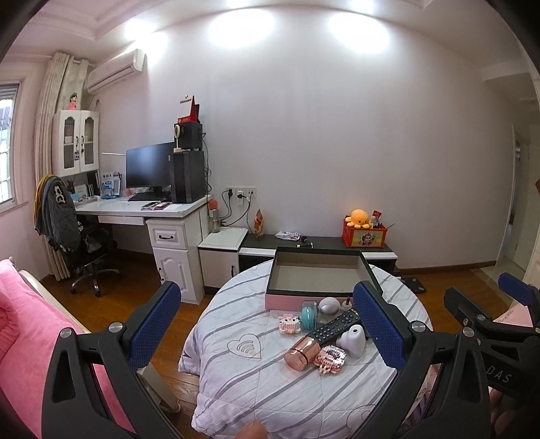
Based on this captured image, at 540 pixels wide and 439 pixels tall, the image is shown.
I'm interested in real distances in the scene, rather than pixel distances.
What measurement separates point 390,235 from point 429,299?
72.5 cm

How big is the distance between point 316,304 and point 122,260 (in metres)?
2.33

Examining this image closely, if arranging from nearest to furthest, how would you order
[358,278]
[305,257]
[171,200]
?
[358,278], [305,257], [171,200]

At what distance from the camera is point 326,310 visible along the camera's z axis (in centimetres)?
39.6

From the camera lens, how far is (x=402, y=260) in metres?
1.71

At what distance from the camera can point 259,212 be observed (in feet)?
5.35

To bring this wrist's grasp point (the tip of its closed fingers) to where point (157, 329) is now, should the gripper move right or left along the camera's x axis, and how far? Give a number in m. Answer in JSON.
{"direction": "left", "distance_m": 0.049}

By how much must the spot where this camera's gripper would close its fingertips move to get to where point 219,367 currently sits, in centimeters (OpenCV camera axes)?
(-8.1, 22.7, 17.2)

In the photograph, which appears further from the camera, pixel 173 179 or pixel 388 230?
pixel 388 230

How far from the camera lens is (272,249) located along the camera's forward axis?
148.5 centimetres

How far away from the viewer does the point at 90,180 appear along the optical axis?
173.1 cm

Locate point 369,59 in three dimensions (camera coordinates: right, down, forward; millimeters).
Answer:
(911, -1421, 1222)

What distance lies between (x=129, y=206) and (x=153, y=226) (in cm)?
38.5

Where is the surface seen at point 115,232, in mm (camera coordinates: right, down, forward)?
(-1758, 114, 1994)

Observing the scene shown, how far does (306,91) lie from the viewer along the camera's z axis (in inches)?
54.63

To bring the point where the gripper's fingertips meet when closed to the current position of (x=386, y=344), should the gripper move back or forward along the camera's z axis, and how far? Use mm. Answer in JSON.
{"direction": "back", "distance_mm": 65}

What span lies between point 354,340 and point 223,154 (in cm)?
158.6

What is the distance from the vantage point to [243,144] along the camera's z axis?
5.143ft

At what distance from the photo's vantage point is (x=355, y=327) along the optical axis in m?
0.34

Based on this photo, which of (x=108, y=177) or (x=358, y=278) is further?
(x=108, y=177)

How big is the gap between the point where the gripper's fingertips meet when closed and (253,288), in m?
0.44

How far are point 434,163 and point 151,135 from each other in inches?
104.81

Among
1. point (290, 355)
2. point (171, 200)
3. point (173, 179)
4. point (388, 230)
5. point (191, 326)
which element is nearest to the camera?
point (290, 355)

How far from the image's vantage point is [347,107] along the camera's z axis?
1388mm

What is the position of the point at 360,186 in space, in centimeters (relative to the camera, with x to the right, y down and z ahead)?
(78.6, -29.2, 156.9)

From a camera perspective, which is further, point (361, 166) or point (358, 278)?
point (361, 166)

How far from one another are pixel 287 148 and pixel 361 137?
61.5cm
